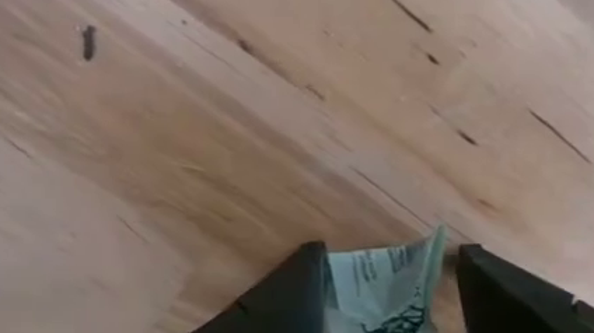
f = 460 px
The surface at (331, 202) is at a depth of 0.104 m.
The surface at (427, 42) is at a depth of 0.091 m.
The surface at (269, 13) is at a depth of 0.091 m.
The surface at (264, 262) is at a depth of 0.109 m.
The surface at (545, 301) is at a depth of 0.068 m.
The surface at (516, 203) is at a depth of 0.101 m.
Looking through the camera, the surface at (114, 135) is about 0.102 m away.
